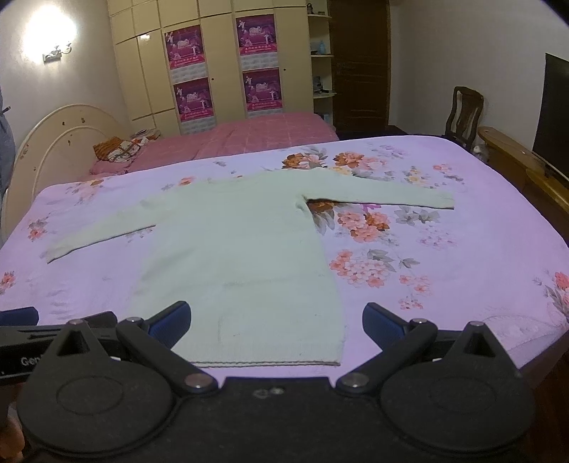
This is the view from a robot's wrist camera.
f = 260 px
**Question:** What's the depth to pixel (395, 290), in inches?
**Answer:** Roughly 16.0 inches from the viewpoint.

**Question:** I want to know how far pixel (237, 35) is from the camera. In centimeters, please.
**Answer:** It's about 206.5 centimeters away.

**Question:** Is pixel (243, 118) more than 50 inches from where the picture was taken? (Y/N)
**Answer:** Y

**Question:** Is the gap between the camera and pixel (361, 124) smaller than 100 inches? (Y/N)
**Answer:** N

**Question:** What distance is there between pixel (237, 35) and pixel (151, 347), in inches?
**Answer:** ~116.1 inches

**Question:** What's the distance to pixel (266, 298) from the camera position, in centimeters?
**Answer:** Close to 42.0 centimeters.

